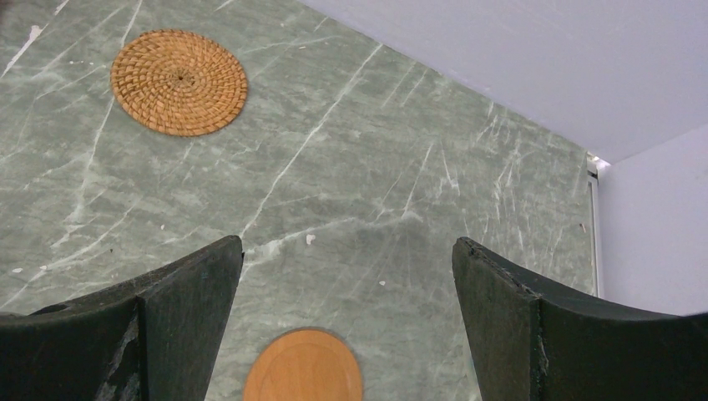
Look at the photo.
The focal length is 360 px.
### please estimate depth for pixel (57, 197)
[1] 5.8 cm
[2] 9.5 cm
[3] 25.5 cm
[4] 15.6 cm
[3] 25.5 cm

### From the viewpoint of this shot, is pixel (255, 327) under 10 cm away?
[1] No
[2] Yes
[1] No

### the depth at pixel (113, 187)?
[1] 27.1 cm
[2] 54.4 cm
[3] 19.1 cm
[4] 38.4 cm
[1] 27.1 cm

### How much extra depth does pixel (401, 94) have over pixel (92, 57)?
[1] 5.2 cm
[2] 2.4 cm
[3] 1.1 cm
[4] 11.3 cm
[4] 11.3 cm

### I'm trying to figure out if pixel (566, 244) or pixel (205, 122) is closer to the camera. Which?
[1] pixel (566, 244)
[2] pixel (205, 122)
[2] pixel (205, 122)

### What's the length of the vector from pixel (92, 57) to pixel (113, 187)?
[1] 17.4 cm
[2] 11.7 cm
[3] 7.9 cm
[2] 11.7 cm

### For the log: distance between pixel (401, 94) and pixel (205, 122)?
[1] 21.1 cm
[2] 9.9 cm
[1] 21.1 cm

